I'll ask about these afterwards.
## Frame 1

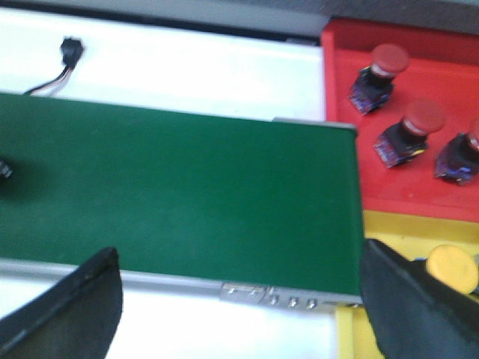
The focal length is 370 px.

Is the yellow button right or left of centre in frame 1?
right
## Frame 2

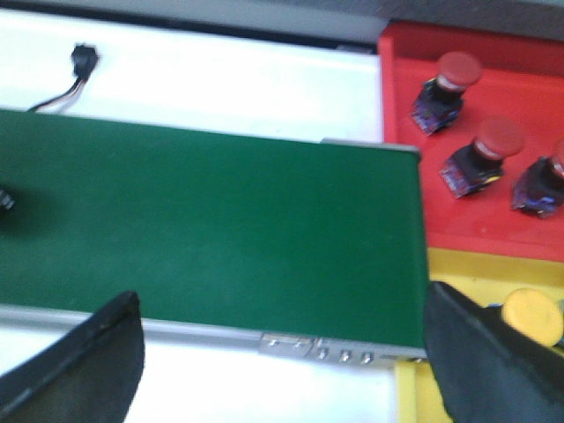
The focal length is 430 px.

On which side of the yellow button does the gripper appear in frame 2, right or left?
left
